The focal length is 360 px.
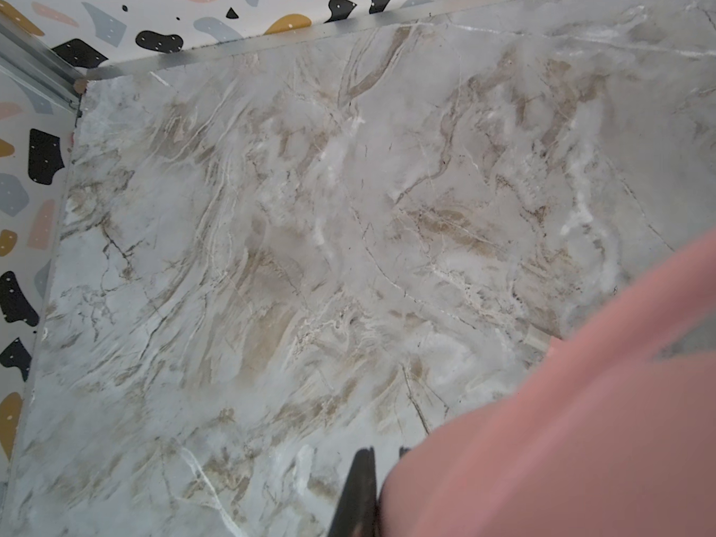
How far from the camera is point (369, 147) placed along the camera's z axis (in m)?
0.31

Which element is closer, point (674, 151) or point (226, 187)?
point (674, 151)

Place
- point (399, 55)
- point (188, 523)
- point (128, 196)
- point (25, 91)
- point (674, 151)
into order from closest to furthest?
point (674, 151) → point (188, 523) → point (399, 55) → point (128, 196) → point (25, 91)

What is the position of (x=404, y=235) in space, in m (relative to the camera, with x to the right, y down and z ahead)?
(0.038, -0.023, 0.279)

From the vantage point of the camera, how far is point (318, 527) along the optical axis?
24.8 centimetres

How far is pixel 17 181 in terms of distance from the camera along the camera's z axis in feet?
1.35

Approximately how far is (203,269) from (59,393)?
0.511 ft

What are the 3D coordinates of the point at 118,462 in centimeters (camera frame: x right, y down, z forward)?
(-18.6, 14.2, 30.0)

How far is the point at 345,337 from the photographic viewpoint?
0.896 feet

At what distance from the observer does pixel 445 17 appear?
0.32 m

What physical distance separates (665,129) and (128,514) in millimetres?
483

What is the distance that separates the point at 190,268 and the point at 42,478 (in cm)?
19.4

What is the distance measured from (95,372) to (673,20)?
1.776ft

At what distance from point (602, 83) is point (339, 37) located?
233 mm

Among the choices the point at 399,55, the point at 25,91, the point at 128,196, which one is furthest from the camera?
the point at 25,91

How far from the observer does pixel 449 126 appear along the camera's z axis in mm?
291

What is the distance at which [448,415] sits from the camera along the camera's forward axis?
0.24 m

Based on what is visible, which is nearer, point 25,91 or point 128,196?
point 128,196

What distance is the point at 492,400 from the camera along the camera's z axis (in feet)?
0.77

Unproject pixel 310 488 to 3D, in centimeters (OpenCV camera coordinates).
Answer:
(-3.1, 14.4, 25.5)

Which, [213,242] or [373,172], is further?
[213,242]

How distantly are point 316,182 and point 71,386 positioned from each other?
0.26m

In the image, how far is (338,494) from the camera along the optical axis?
0.25 metres
